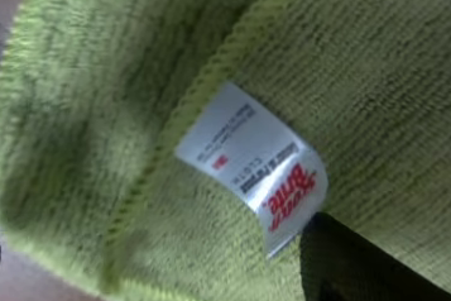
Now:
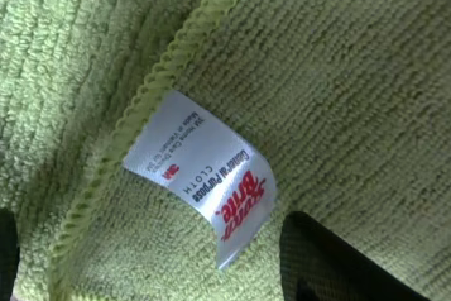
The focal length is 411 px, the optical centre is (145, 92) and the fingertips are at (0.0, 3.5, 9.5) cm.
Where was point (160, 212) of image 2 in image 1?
[207, 201]
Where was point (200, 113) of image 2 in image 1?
[252, 105]
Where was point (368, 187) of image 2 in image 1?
[419, 185]
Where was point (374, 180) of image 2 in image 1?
[425, 177]
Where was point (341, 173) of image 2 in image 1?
[392, 170]
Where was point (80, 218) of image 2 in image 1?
[132, 203]
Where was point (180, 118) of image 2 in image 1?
[232, 109]
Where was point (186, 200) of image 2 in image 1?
[233, 191]
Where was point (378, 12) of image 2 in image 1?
[436, 9]
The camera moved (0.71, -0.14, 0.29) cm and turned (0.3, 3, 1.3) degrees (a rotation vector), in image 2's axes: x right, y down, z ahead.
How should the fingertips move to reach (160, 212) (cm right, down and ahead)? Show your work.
Match in image 1: (207, 201)
Lens distortion: small
Corrected for the turn = (207, 201) rotated by (-0.3, -3, -1.3) degrees = (188, 201)
Parallax in x = 188 - 160 = 28 px
Pixels from centre = 188 - 145 = 43 px
Depth = (focal length * move right - pixels from centre * move ahead) / parallax = (411 * 0.71 - 43 * 0.29) / 28 = (291.81 - 12.47) / 28 = 279.34 / 28 = 10.0 cm
Right of the camera = (x - centre x) * depth / focal length = (160 - 145) * 10.0 / 411 = 0.4 cm
Down from the camera = (y - centre y) * depth / focal length = (212 - 92) * 10.0 / 411 = 2.9 cm
Offset = (right, down, depth) - fingertips = (0.4, 2.9, 10.0) - (0.0, 3.5, 9.5) = (0.4, -0.6, 0.5) cm
Between the fingers? maybe
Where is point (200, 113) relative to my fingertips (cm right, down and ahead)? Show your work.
Match in image 1: (252, 105)
Lens distortion: small
Corrected for the turn = (252, 105) rotated by (-0.3, -3, -1.3) degrees = (230, 105)
Parallax in x = 230 - 200 = 30 px
Pixels from centre = 230 - 145 = 85 px
Depth = (focal length * move right - pixels from centre * move ahead) / parallax = (411 * 0.71 - 85 * 0.29) / 30 = (291.81 - 24.65) / 30 = 267.16 / 30 = 8.9 cm
Right of the camera = (x - centre x) * depth / focal length = (200 - 145) * 8.9 / 411 = 1.2 cm
Down from the camera = (y - centre y) * depth / focal length = (113 - 92) * 8.9 / 411 = 0.5 cm
Offset = (right, down, depth) - fingertips = (1.2, 0.5, 8.9) - (0.0, 3.5, 9.5) = (1.2, -3.0, -0.6) cm
Between the fingers? no
